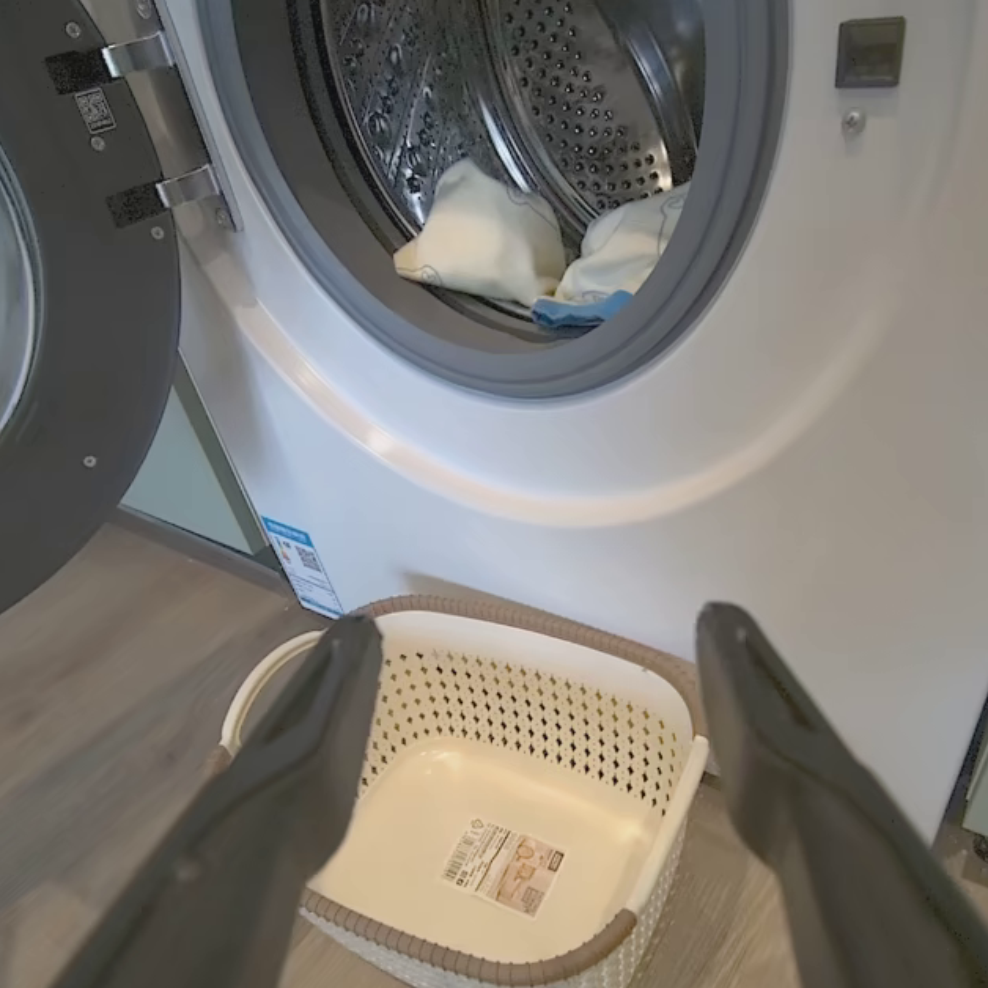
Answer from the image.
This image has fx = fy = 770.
Input: How far away from the viewer does the basket sit?
Output: 0.551 meters
Input: Would a 0.05 meters slot accommodate the cloth @ <485, 249> widthwise?
Output: no
Input: Which has the larger distance to the camera, the washing machine @ <51, 178> or the cloth @ <485, 249>?
Output: the cloth
Input: What is the true 3D distance from the washing machine @ <51, 178> to the cloth @ <485, 249>?
Output: 0.252 meters
